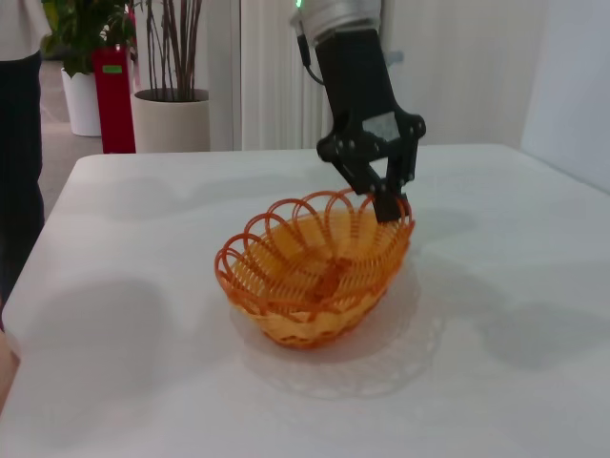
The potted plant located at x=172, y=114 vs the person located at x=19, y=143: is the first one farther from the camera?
Yep
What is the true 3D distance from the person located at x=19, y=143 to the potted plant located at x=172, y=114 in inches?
46.6 inches or so.
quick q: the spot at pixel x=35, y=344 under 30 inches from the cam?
Yep
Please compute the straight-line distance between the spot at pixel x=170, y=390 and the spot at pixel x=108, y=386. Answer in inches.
About 1.4 inches.
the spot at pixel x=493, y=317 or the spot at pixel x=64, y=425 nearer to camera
Looks like the spot at pixel x=64, y=425.
